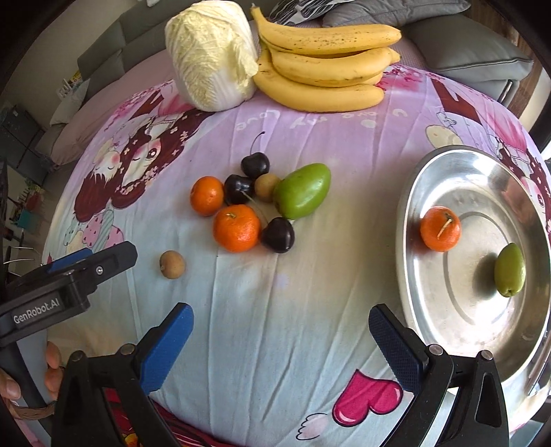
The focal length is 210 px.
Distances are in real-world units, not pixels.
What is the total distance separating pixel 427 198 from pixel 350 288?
0.111 m

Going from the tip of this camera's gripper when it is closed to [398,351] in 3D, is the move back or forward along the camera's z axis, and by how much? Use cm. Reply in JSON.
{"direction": "back", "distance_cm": 5.9}

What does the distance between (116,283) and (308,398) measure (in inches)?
9.58

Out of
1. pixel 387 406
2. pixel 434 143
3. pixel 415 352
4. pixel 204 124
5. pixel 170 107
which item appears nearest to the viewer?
pixel 415 352

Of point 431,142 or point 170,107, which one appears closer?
point 431,142

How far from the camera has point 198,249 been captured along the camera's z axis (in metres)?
0.192

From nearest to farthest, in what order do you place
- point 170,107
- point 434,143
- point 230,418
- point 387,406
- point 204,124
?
1. point 387,406
2. point 230,418
3. point 434,143
4. point 204,124
5. point 170,107

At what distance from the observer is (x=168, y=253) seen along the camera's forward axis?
17.8cm

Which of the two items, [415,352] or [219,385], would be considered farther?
[219,385]

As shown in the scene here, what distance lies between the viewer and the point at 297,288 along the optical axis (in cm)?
16.2

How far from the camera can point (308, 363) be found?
5.54 inches

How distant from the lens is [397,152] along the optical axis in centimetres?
17.9

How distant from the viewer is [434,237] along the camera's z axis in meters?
0.131

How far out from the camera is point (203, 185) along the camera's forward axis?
181 mm

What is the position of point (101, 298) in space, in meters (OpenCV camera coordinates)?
(-0.237, 0.074, 0.199)

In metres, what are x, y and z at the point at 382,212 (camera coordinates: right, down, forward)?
(0.090, -0.026, 0.168)

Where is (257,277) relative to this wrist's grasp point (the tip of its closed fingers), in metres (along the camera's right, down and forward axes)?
(-0.019, -0.008, 0.043)

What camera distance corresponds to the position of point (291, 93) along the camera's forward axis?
20.8 cm

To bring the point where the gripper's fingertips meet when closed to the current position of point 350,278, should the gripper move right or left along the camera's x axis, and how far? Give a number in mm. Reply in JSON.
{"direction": "right", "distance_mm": 54}

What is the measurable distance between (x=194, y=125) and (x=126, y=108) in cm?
35.3

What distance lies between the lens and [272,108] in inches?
9.12

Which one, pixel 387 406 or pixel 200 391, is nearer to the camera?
pixel 387 406

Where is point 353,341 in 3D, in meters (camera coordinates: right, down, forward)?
(0.056, 0.075, 0.140)

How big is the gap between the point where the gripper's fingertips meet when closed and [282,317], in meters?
0.035

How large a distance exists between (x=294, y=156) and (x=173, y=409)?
0.290 m

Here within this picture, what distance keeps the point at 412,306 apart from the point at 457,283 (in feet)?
0.246

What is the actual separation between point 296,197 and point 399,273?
95 mm
